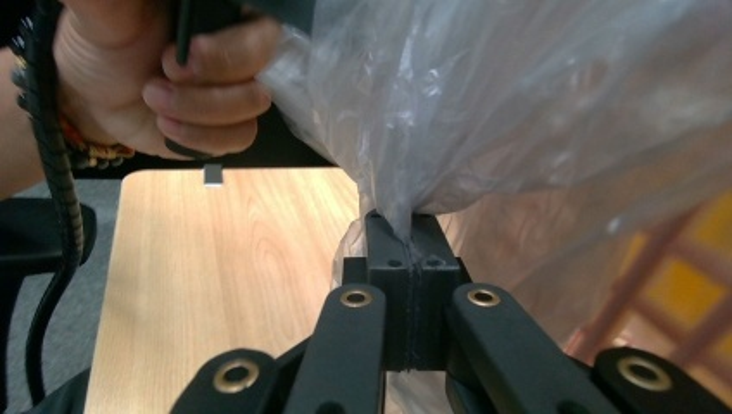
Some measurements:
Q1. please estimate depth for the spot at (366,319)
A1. Approximately 62 millimetres.

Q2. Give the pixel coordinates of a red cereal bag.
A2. I can't find the red cereal bag in this picture.

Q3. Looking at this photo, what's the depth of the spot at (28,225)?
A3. Approximately 313 millimetres.

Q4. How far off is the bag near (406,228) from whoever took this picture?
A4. Approximately 91 millimetres.

